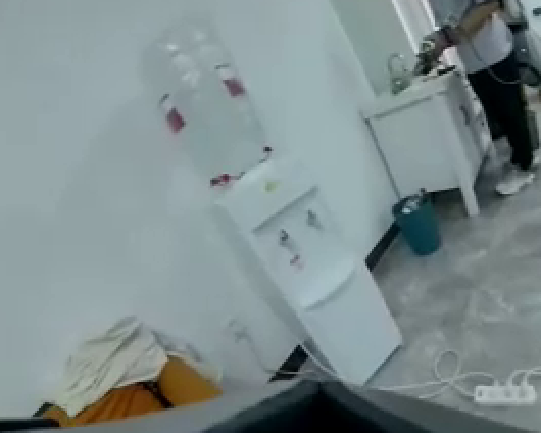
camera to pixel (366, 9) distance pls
7 feet

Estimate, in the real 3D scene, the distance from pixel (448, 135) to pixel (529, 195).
2 feet

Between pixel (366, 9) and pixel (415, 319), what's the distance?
8 feet

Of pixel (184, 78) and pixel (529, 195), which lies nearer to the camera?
pixel (184, 78)

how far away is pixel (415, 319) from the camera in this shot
4 feet

